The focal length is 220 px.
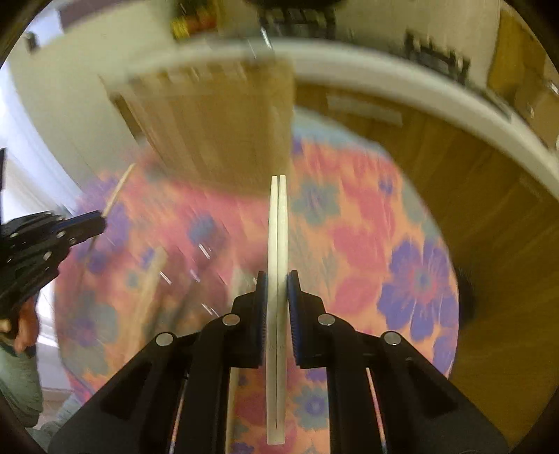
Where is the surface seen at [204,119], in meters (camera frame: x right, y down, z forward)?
(-0.070, -0.103, 0.179)

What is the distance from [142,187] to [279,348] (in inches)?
12.27

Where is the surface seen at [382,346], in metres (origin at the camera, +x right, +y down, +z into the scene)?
(0.037, 0.043, 0.062)

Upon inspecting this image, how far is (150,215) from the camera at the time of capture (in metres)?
0.259

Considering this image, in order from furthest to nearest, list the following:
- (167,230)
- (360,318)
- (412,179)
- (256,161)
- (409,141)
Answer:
(412,179) → (409,141) → (167,230) → (256,161) → (360,318)

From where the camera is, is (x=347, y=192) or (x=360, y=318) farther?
(x=347, y=192)

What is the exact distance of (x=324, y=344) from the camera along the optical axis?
0.222ft

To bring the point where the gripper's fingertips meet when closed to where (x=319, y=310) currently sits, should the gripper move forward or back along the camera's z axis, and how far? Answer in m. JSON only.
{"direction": "back", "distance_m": 0.043}

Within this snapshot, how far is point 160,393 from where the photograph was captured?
0.138ft

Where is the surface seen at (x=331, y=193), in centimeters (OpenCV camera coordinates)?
(6.6, -4.3, 26.1)

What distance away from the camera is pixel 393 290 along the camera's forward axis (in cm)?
19.9

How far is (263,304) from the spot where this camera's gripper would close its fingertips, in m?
0.037

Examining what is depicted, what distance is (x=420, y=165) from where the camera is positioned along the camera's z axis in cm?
39.2

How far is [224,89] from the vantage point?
0.470 feet

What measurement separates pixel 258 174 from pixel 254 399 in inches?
9.23

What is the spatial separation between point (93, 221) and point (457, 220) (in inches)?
30.67

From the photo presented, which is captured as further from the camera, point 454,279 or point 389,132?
point 389,132

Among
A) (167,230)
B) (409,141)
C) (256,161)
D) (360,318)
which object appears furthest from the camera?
(409,141)

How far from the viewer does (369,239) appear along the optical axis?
229mm

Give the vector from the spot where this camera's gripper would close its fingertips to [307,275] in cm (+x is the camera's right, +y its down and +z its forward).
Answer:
(2.8, 1.3, 8.4)

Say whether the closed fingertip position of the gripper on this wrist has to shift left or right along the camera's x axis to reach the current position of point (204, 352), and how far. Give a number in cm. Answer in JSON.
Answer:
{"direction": "left", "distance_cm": 2.5}

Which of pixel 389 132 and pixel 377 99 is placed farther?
pixel 389 132

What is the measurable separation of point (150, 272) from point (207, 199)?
0.118m

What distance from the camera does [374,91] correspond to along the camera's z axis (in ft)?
0.954

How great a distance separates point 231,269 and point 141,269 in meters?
0.119

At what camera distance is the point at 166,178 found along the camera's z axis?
11.39 inches

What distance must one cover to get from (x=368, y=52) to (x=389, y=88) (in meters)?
0.133
